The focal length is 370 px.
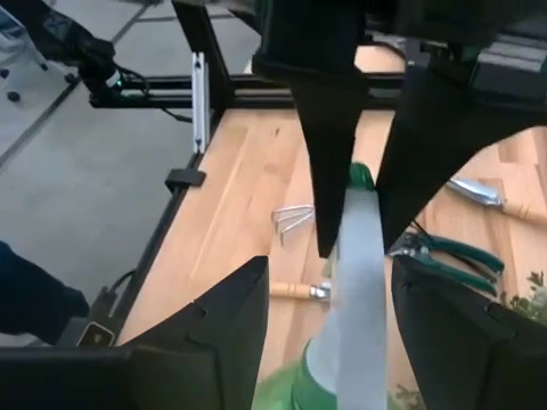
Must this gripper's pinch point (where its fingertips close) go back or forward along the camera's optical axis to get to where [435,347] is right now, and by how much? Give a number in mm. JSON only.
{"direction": "back", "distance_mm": 31}

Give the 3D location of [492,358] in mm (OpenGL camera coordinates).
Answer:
(36, -25, -58)

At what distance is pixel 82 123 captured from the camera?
229.4 cm

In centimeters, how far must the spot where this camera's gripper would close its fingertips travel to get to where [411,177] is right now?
4.1

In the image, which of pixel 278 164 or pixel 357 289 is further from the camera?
pixel 278 164

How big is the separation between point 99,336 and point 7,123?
2.642m

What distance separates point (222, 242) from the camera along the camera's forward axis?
484 mm

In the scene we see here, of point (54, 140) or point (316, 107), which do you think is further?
point (54, 140)

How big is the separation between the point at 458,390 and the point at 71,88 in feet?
9.833

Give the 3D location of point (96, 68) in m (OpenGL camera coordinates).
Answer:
(-0.312, 0.241, -0.673)

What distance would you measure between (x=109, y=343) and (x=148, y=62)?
8.382ft

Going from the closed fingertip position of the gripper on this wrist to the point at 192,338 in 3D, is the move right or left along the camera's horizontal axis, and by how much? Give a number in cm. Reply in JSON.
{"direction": "left", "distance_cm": 3.1}

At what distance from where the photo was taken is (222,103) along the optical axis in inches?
25.23

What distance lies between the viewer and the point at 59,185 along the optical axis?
6.488ft

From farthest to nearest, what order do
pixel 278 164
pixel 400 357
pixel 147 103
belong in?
1. pixel 147 103
2. pixel 278 164
3. pixel 400 357

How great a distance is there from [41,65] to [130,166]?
158.7cm

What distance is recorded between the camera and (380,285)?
112 mm

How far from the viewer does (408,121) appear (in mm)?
124

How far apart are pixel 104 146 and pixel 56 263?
2.415 ft

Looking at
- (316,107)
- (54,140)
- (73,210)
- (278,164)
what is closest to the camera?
(316,107)

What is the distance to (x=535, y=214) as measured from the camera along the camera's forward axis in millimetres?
399

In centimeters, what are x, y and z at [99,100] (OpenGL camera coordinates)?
(-33.1, 19.9, -72.7)

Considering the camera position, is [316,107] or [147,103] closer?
[316,107]

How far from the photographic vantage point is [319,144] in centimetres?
11.0

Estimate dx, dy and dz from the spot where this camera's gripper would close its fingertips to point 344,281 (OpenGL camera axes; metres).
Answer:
(0.004, -0.005, -0.005)

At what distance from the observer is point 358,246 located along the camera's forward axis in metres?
0.120

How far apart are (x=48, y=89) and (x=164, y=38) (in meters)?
0.876
